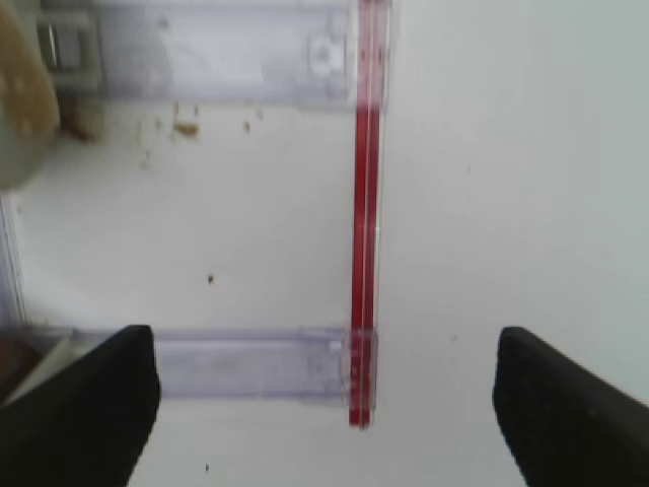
Estimate how far from the lens pixel (41, 113) is.
14.4 cm
what depth is pixel (535, 130) at
21.1 cm
What's the distance from my viewpoint to pixel (567, 256)?
22.7 cm
Please tell me the depth of pixel (464, 270) as seen from the camera.
22.9 cm
Now determine: pixel (523, 371) or pixel (381, 161), which is farther from the camera?
pixel (381, 161)
